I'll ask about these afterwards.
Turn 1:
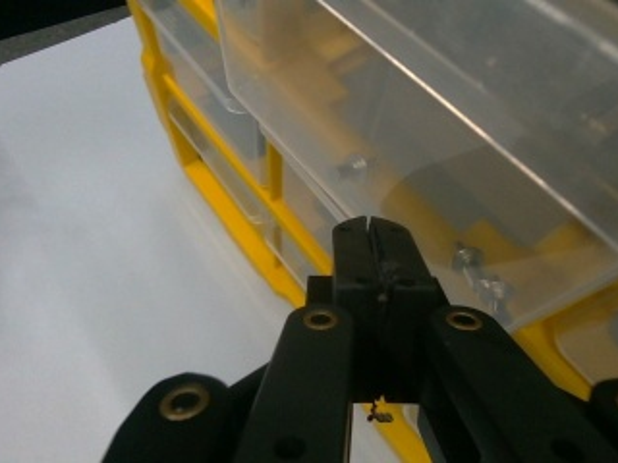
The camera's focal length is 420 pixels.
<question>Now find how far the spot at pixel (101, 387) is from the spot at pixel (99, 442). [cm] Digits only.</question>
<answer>3.6</answer>
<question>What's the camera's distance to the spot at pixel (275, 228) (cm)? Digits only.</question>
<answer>25.0</answer>
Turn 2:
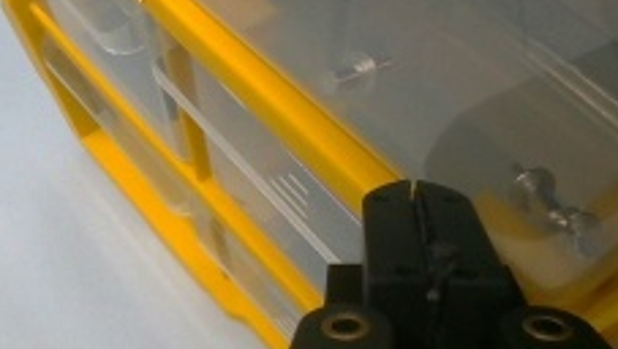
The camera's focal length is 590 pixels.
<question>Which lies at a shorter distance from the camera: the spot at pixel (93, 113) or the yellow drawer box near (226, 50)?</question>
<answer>yellow drawer box near (226, 50)</answer>
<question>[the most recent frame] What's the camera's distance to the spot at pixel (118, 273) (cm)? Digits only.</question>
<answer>33.2</answer>
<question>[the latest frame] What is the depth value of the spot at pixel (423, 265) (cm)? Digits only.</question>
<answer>8.2</answer>
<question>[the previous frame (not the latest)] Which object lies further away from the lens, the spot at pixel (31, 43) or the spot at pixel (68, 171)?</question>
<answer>spot at pixel (31, 43)</answer>
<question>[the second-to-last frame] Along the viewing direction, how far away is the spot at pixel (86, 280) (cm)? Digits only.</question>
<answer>33.4</answer>
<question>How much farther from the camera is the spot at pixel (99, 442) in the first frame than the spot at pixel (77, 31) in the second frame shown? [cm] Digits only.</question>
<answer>3.9</answer>
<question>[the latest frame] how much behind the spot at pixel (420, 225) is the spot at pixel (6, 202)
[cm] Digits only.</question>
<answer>26.0</answer>
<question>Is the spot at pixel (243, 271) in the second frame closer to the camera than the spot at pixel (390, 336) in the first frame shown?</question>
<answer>No.</answer>
